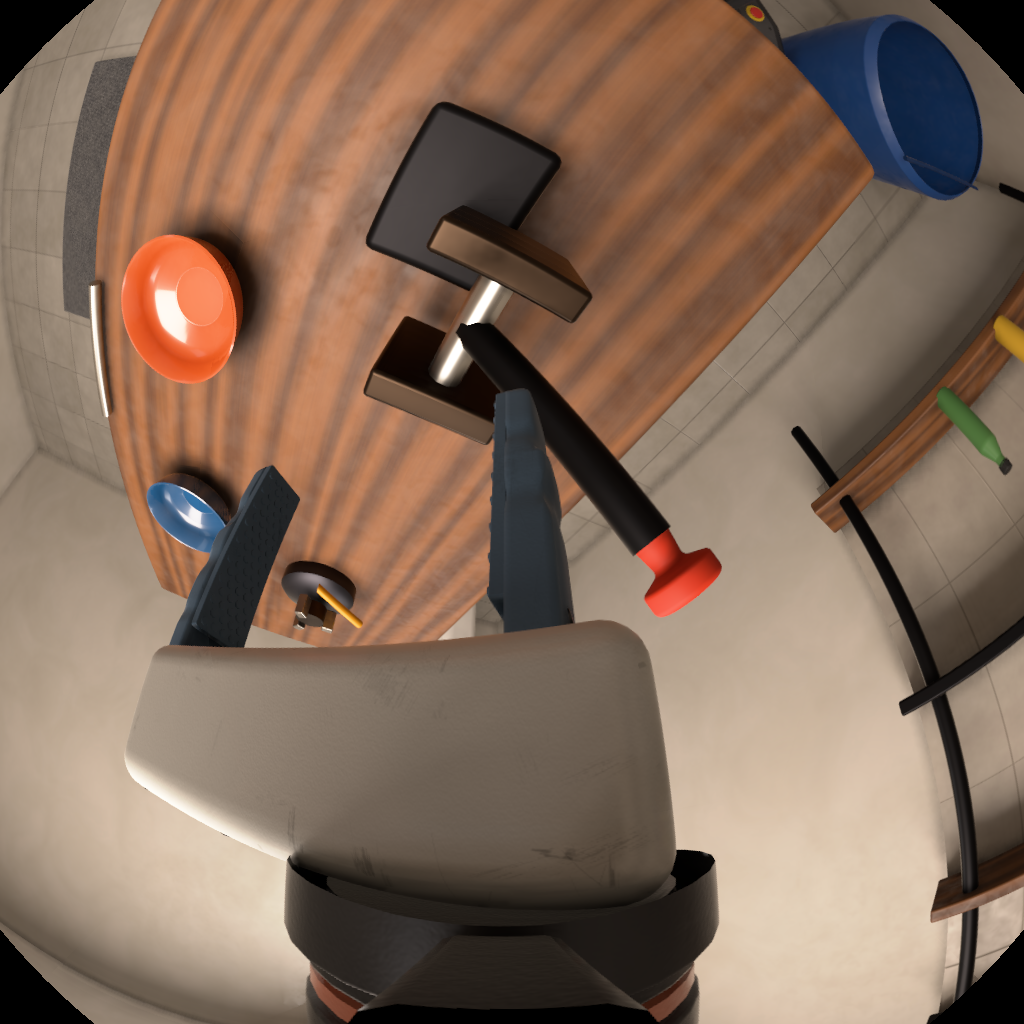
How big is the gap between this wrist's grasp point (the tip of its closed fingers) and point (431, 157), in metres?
0.246

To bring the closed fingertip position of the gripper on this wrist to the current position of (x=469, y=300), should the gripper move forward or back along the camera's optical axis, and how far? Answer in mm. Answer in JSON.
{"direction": "forward", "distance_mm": 95}

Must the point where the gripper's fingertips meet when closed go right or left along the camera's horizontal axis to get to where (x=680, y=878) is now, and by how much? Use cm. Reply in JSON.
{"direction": "right", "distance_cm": 3.5}

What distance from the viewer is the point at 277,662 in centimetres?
6.3

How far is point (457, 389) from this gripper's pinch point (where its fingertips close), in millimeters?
156

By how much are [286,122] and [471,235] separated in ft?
0.860

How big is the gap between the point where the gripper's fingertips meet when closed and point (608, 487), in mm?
85

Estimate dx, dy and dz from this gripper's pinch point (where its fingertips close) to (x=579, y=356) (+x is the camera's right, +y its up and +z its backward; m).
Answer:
(0.073, 0.130, -0.255)

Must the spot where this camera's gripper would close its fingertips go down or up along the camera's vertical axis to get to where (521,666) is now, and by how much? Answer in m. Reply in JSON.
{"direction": "down", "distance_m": 0.053}

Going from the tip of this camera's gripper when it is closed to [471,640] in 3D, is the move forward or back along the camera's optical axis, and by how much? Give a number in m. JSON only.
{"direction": "back", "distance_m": 0.074}

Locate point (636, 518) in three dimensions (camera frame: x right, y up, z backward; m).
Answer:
(0.062, -0.003, -0.192)

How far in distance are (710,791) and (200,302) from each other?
153.8 cm

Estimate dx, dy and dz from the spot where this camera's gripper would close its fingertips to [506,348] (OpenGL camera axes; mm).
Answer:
(0, 68, -94)

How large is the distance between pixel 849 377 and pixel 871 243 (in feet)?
1.890

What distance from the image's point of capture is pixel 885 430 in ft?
2.366

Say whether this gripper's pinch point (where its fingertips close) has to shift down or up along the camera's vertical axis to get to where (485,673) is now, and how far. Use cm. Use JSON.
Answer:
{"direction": "down", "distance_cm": 5.4}

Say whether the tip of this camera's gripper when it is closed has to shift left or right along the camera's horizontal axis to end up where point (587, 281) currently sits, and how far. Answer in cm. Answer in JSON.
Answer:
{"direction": "right", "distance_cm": 7.4}

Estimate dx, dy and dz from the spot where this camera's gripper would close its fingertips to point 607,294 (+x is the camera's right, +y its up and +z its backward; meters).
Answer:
(0.095, 0.178, -0.204)

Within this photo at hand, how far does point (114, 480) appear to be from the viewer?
5.028 feet

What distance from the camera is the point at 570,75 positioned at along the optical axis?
0.587 ft
